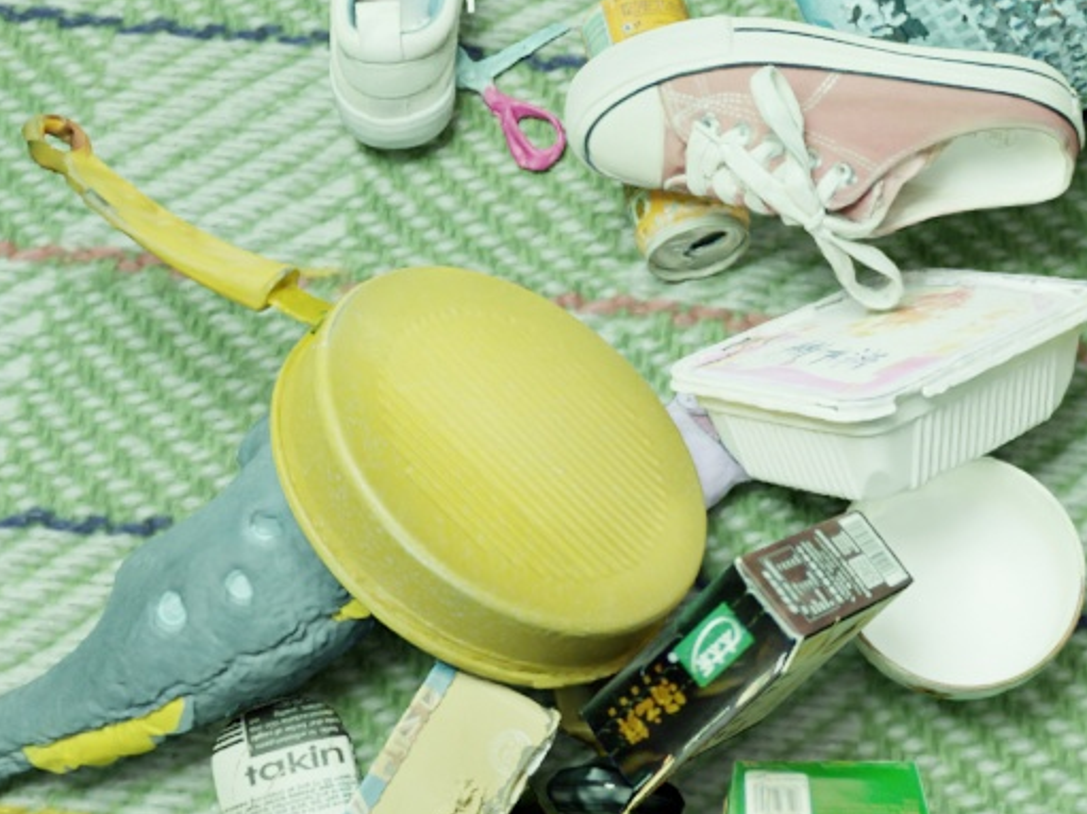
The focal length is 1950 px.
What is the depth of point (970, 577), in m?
0.864
